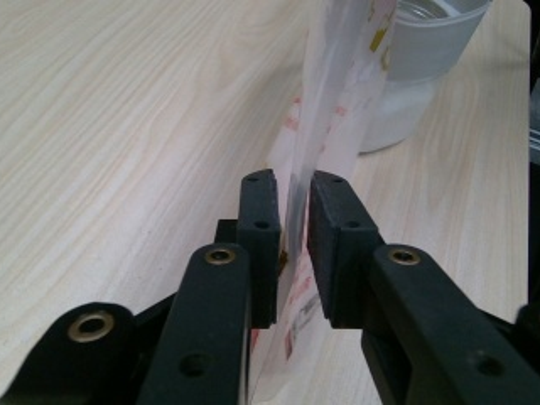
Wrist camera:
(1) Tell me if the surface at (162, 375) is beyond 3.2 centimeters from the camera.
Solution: Yes
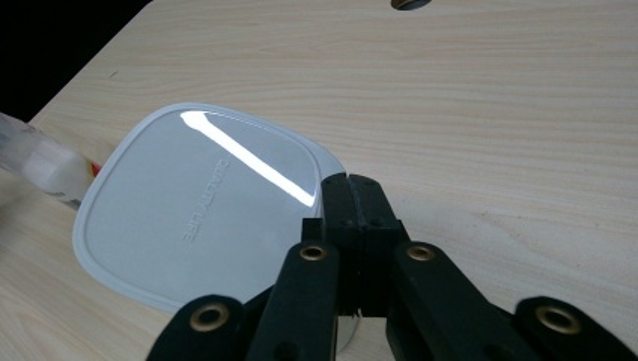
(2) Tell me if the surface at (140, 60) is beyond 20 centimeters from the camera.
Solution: Yes
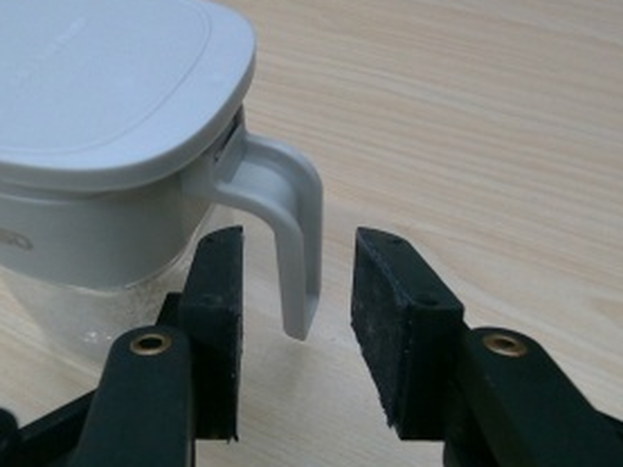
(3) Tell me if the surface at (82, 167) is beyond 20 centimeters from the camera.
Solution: No
